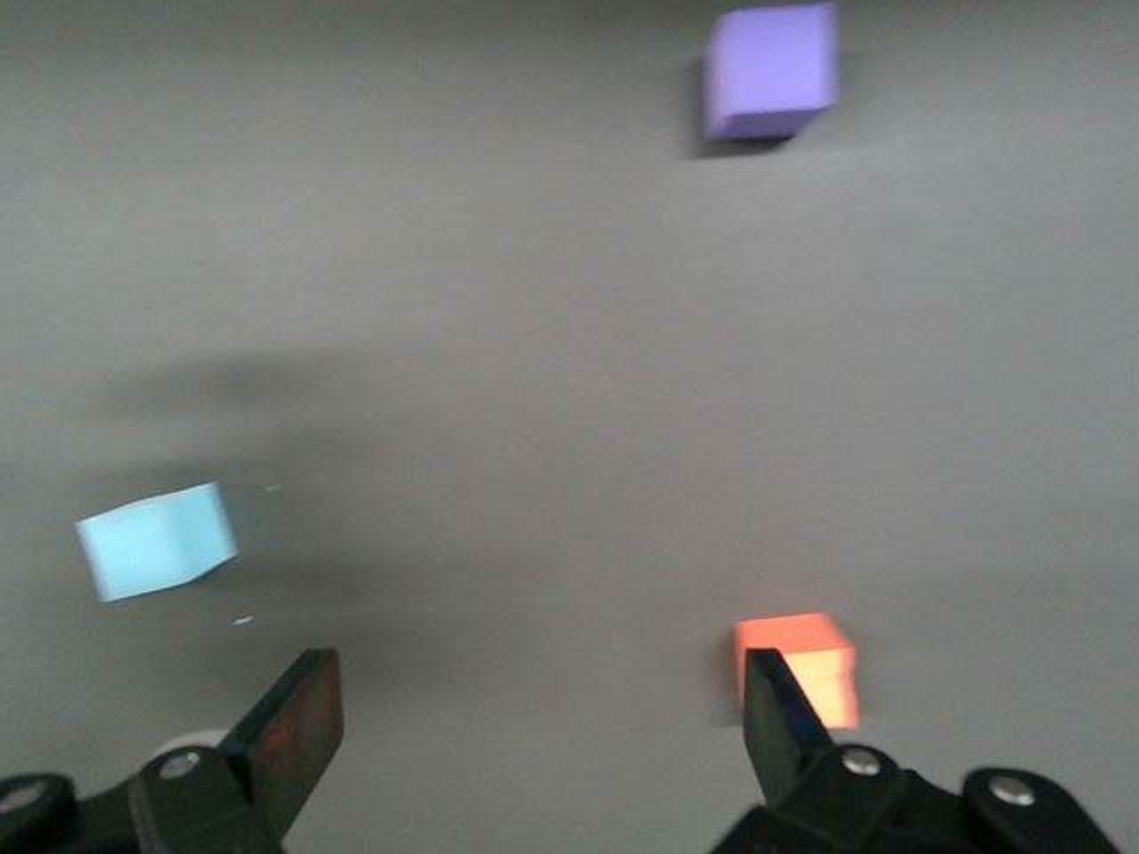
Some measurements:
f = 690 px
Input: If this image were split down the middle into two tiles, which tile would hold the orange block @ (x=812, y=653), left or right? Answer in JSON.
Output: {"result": "right"}
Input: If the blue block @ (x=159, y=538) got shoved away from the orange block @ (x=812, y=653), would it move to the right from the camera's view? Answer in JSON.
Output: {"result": "no"}
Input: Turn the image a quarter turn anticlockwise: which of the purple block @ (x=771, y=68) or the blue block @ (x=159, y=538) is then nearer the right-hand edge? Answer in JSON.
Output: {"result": "the blue block"}
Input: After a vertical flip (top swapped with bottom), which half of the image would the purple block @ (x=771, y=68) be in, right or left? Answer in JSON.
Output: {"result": "right"}
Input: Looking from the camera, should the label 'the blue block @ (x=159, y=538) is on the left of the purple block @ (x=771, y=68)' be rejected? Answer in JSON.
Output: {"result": "no"}
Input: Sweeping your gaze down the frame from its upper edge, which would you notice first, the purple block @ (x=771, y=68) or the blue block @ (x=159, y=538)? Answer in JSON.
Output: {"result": "the purple block"}
